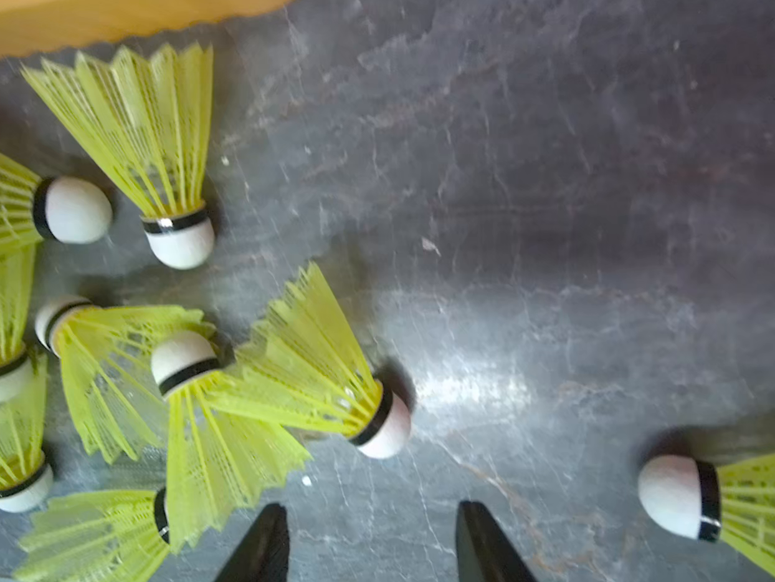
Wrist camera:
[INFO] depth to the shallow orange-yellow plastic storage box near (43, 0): 12 cm
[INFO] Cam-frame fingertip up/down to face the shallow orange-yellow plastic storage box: up
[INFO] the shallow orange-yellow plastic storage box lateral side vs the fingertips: left
